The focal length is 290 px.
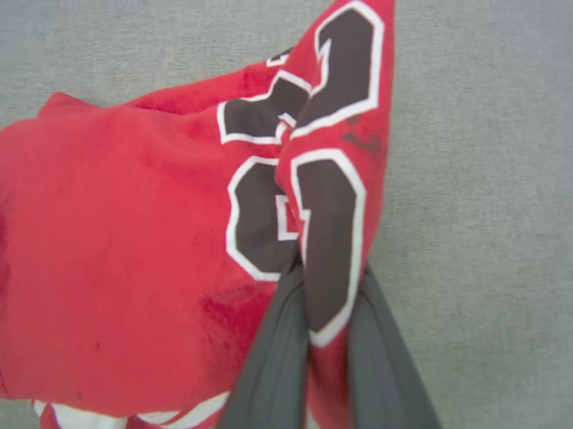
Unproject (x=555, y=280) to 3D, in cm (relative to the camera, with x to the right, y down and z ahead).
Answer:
(15.4, 3.9, 14.7)

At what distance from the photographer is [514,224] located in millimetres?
156

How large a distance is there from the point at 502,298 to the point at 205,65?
227mm

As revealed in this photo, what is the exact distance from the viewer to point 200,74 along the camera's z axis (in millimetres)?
190

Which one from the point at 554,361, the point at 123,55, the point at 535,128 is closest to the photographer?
the point at 554,361

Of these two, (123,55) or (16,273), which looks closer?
(16,273)

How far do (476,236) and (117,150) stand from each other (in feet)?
0.650

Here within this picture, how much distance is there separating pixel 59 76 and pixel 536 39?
0.333m

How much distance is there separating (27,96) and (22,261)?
11.4 centimetres

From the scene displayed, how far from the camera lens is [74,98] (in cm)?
18.4

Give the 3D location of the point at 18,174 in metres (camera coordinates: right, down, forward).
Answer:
(-0.136, -0.020, 0.158)

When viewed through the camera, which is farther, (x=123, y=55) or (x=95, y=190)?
(x=123, y=55)

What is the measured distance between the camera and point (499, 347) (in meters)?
0.143

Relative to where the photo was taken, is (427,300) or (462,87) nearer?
(427,300)

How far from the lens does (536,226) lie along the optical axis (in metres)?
0.155

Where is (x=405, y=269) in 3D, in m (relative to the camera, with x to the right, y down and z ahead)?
(0.066, 0.031, 0.157)

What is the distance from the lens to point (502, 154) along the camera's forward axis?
6.55 inches

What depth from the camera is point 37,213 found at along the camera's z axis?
0.505 feet

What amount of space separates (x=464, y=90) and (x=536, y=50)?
0.242ft

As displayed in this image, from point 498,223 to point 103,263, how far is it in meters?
0.210

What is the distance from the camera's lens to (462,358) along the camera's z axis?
0.144m

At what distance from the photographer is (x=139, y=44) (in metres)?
0.200

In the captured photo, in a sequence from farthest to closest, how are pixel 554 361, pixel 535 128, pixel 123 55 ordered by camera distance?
pixel 123 55
pixel 535 128
pixel 554 361
